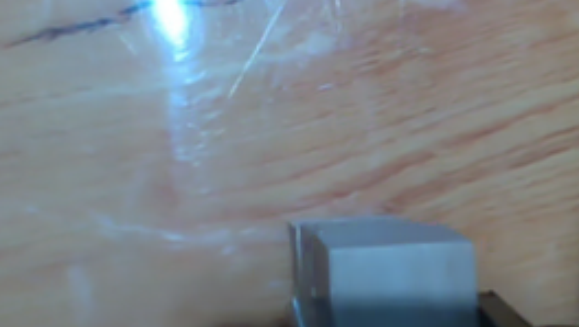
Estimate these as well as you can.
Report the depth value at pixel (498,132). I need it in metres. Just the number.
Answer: 0.294
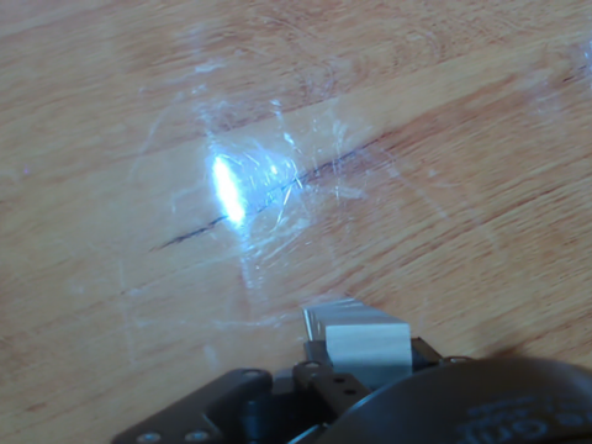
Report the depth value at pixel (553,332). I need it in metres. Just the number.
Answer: 0.350
